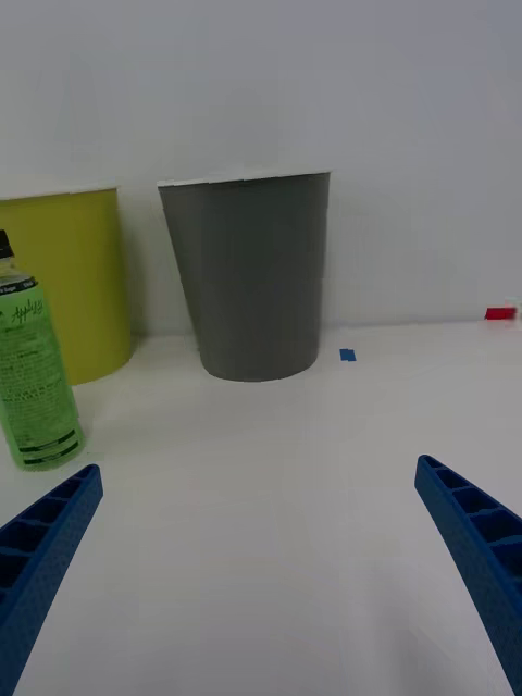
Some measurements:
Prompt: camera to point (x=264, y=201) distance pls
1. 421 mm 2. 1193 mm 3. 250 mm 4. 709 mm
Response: 1. 421 mm

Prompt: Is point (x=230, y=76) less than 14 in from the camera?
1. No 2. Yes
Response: 1. No

